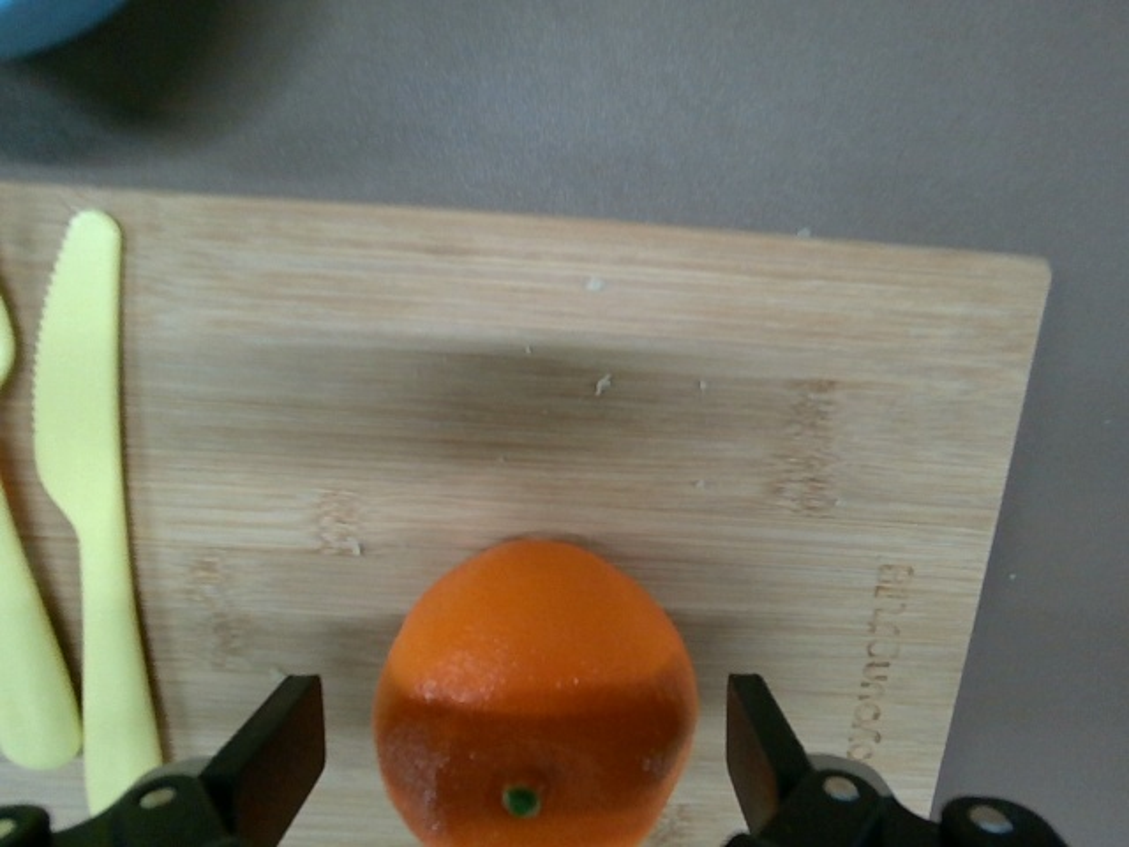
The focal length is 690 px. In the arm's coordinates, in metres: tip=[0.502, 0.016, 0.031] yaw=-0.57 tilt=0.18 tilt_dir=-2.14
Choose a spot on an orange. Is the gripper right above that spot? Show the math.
Orange: at (535, 692)
Spot straight below the gripper: (527, 689)
Gap right in the image ≈ 0.004 m
Gap up in the image ≈ 0.017 m
Image right, in the arm's axes = (cos(yaw), sin(yaw)) = (cos(-0.57), sin(-0.57)) = (0.842, -0.540)
Image up, in the arm's axes = (-sin(yaw), cos(yaw)) = (0.540, 0.842)
Move = gap right * image right + gap up * image up = 0.004 * (0.842, -0.540) + 0.017 * (0.540, 0.842) = (0.013, 0.012) m
Target = tip + move = (0.502, 0.016) + (0.013, 0.012) = (0.515, 0.028) m
Distance to move = sqrt(0.013^2 + 0.012^2) = 0.018 m
Lined up (within 0.02 m)? 0.018 < 0.02, so yes
